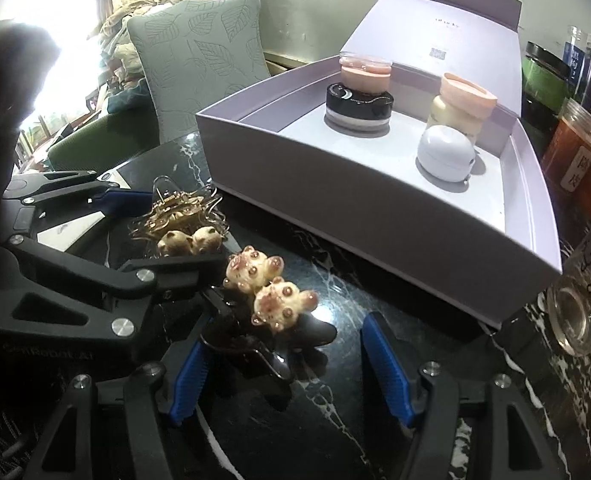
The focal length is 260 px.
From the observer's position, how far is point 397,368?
0.249 ft

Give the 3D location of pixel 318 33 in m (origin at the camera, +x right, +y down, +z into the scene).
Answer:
(0.072, -0.635, 0.624)

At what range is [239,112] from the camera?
7.05 inches

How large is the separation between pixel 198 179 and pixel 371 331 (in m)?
0.170

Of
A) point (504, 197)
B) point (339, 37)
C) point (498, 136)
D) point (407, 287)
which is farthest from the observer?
point (339, 37)

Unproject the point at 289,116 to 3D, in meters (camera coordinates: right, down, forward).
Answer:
(-0.006, -0.120, 0.234)

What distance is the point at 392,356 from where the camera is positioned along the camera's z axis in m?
0.082

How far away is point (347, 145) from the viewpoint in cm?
21.9

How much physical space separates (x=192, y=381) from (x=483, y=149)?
336 millimetres

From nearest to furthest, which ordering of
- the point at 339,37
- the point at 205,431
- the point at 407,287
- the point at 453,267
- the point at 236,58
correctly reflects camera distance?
the point at 205,431 < the point at 453,267 < the point at 407,287 < the point at 339,37 < the point at 236,58

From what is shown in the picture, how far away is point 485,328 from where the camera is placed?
0.387 ft

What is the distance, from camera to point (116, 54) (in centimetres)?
122.5

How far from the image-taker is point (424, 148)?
0.187 metres

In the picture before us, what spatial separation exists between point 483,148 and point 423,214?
22.7 cm

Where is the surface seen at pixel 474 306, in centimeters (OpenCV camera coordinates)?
(10.0, 3.6, 11.8)

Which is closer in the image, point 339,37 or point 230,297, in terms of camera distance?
point 230,297

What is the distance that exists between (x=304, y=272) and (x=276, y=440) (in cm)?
9.0

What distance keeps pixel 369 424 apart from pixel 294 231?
11.8cm

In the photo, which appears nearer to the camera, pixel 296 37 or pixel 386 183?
pixel 386 183

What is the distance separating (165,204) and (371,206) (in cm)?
11.6

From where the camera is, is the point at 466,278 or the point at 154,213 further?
the point at 154,213

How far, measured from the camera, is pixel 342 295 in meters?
0.136

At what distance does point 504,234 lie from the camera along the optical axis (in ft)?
0.278
